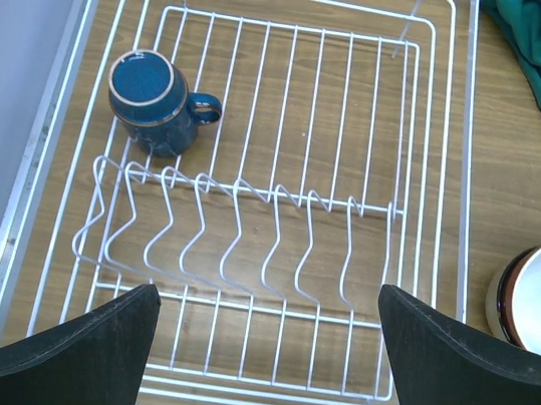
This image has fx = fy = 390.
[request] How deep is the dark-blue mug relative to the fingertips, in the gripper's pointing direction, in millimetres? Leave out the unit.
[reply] 199
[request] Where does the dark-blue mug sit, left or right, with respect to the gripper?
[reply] left
